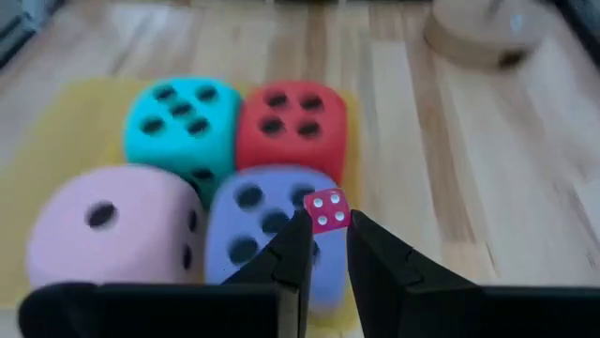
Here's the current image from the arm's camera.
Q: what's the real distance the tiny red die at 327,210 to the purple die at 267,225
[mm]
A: 78
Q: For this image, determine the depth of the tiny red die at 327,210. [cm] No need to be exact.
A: 10
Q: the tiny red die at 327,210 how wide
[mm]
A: 13
